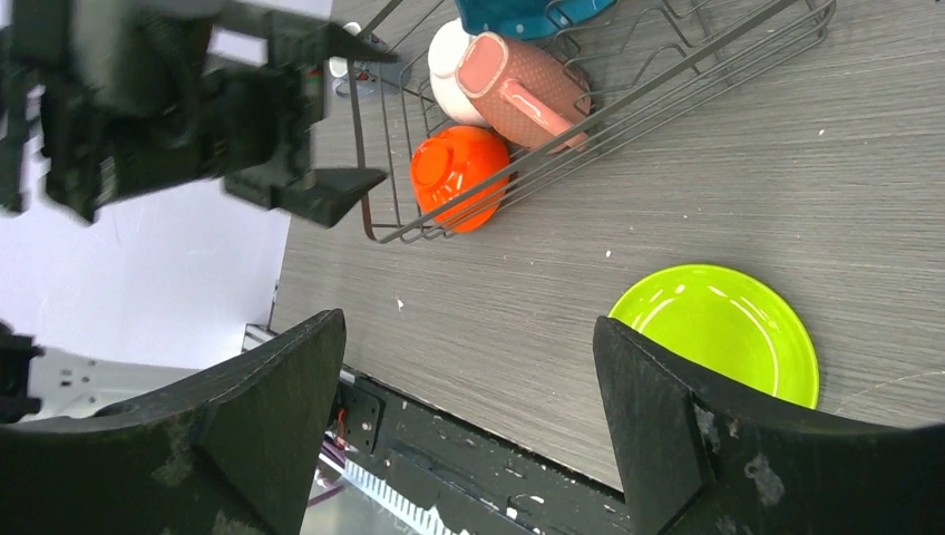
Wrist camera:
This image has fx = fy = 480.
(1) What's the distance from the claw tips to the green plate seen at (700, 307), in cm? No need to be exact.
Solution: Close to 27 centimeters.
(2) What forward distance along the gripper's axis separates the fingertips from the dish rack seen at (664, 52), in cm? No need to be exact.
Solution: Estimated 32 centimeters.
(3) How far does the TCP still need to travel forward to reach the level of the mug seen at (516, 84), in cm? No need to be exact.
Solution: Approx. 26 centimeters.
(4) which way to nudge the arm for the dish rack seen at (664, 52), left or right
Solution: The answer is right.
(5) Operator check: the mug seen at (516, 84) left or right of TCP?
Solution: right
